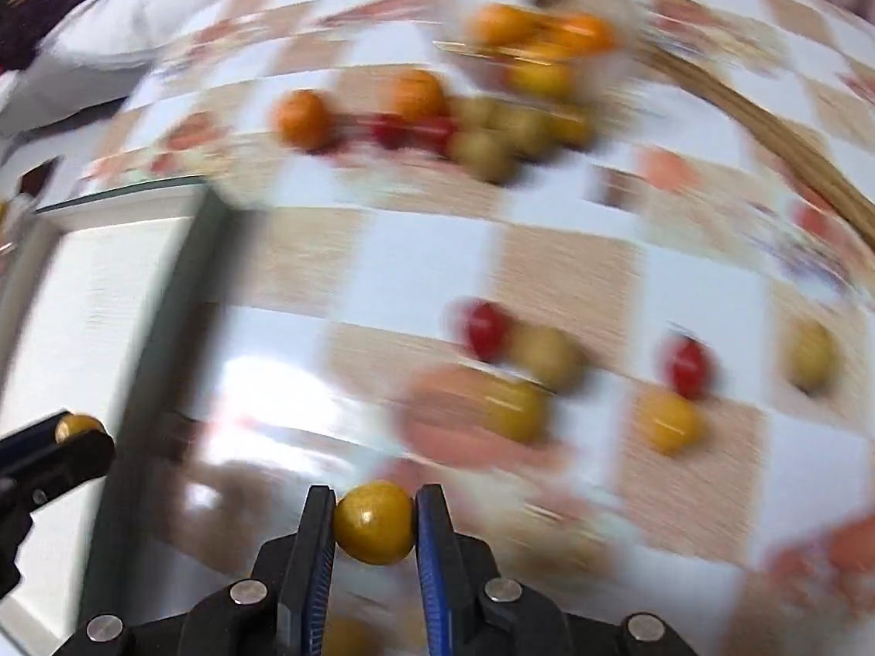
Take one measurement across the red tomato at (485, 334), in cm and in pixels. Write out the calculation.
Actual size ≈ 2.2 cm
Opposite edges: (479, 359), (493, 303)
Size in pixels = √((493 − 479)² + (359 − 303)²) = 58 px
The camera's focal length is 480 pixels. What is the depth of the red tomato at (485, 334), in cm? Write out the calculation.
Distance = focal length × actual size ÷ size in pixels = 480 × 2.2 ÷ 58 = 18.2 cm
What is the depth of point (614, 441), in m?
0.165
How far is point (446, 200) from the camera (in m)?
0.221
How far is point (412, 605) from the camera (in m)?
0.170
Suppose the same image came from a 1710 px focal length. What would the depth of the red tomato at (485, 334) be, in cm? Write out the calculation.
Distance = focal length × actual size ÷ size in pixels = 1710 × 2.2 ÷ 58 = 64.9 cm
